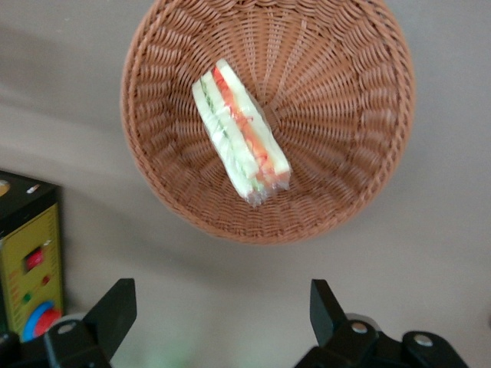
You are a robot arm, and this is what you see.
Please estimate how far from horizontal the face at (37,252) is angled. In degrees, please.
89
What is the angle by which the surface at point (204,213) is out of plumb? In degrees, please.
29
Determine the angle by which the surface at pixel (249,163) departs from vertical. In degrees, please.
48
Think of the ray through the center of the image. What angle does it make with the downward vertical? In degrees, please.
24
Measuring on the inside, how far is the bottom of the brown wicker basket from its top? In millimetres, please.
45
